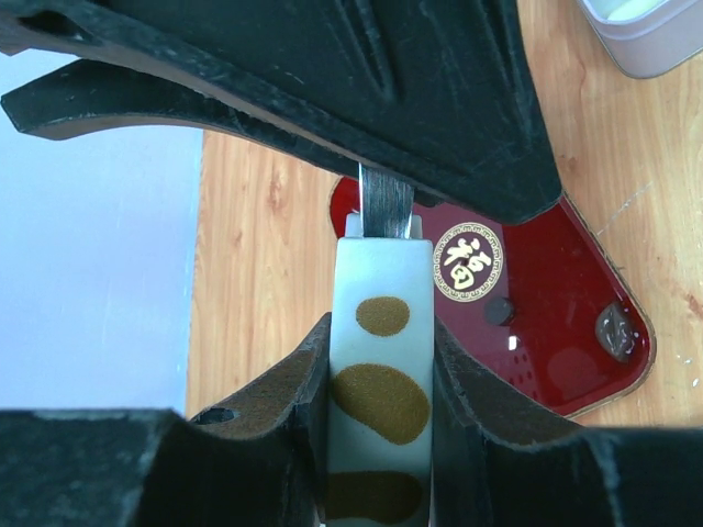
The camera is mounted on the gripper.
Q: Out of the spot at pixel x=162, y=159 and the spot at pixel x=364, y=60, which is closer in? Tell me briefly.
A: That would be the spot at pixel x=364, y=60.
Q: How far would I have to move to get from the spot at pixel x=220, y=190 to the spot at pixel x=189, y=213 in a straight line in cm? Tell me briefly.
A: ~5.7 centimetres
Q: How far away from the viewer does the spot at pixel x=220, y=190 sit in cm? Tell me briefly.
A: I'd say 56.5 centimetres.
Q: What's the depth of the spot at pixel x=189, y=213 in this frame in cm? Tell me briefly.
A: Close to 59.2 centimetres.
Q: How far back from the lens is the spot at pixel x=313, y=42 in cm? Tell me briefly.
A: The camera is 7.2 centimetres from the spot at pixel x=313, y=42.
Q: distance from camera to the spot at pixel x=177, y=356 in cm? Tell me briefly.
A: 55.9 centimetres from the camera.
